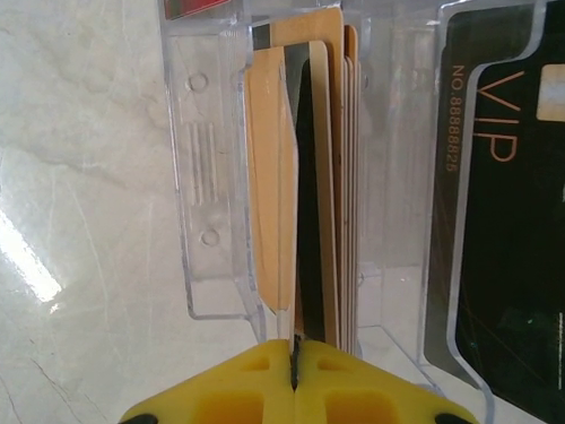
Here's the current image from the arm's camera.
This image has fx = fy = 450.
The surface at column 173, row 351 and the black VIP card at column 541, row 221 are 159 millimetres apart.
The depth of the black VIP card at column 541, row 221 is 90 millimetres.
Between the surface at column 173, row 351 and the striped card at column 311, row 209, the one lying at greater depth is the surface at column 173, row 351.
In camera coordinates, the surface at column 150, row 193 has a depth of 175 millimetres.
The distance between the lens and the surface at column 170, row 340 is 196 millimetres.
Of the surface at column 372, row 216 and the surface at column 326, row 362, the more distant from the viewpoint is the surface at column 372, row 216.
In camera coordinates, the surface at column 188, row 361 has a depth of 200 millimetres.
